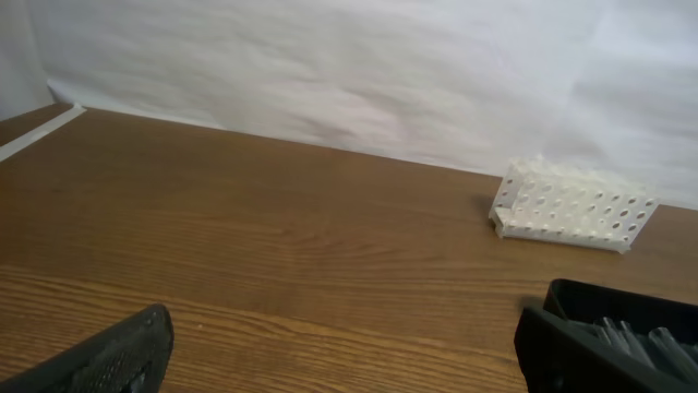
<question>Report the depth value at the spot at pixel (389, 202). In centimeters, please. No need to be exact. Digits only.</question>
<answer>50</answer>
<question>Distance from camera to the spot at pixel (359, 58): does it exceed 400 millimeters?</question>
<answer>yes</answer>
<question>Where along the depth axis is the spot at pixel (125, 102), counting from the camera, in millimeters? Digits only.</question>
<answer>630</answer>
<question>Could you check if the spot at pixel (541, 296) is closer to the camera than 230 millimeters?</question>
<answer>no</answer>
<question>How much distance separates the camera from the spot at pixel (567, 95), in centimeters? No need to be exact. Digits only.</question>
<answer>56</answer>
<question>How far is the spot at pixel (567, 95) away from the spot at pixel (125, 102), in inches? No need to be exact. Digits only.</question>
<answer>30</answer>
